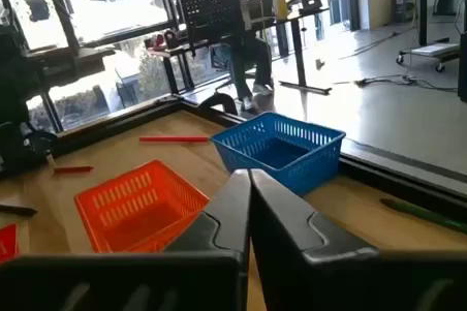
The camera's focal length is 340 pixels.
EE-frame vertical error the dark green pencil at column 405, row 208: 0.142 m down
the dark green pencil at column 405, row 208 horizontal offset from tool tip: 0.177 m right
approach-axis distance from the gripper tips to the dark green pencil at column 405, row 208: 0.193 m
